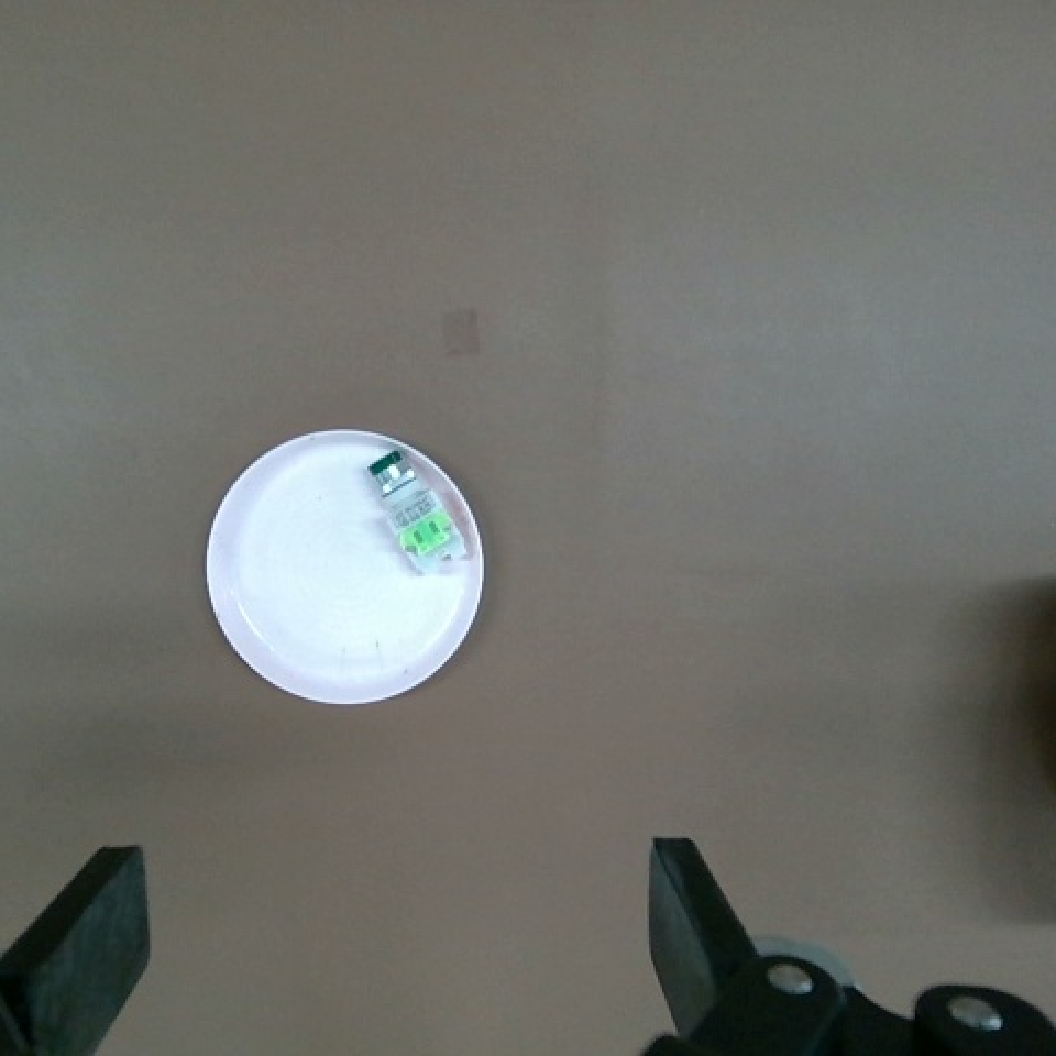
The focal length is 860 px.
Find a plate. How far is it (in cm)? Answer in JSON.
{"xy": [322, 603], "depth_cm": 58.9}
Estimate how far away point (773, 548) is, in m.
0.595
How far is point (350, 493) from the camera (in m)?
0.581
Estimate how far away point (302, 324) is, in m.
0.573
